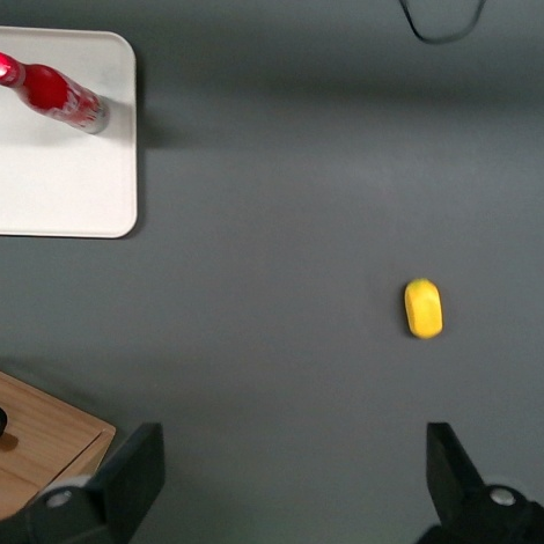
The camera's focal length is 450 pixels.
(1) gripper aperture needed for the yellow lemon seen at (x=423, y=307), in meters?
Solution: I'd put it at 0.046 meters.
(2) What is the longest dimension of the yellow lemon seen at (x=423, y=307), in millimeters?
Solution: It's 81 millimeters long.
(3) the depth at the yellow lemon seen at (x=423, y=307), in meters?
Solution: Depth: 0.600 meters.
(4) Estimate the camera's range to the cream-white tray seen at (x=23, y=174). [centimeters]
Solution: The depth is 59.7 centimeters.
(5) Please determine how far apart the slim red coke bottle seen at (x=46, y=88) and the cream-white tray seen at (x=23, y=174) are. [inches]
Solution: Just about 7.5 inches.
